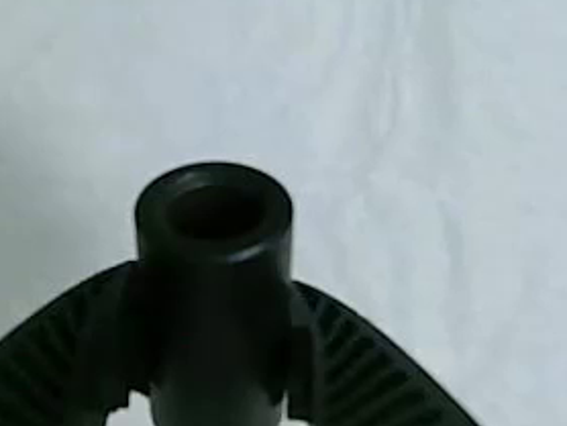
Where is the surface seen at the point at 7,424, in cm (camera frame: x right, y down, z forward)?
(-3.0, 2.3, 9.9)

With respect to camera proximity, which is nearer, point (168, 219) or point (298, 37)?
point (168, 219)

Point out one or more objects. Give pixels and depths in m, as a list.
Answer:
- sleeve (217, 272): 0.111 m

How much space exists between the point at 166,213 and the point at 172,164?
6.1 centimetres

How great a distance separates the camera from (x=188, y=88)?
0.592ft

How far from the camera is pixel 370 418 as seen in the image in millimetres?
104

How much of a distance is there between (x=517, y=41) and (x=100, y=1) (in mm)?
86

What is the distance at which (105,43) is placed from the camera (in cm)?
17.9

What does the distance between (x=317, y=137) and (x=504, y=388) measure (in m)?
0.06

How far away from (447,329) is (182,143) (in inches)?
2.47

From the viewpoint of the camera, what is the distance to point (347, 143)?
183 mm

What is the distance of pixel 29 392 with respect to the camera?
105 mm

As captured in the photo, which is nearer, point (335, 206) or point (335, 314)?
point (335, 314)

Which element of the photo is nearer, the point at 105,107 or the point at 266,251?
the point at 266,251

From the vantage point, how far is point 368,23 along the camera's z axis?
188 millimetres

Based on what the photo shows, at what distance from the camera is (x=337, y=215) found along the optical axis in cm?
18.1

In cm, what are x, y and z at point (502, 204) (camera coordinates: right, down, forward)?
(4.4, -0.2, 18.6)

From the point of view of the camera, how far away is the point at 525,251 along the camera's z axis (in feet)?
0.61
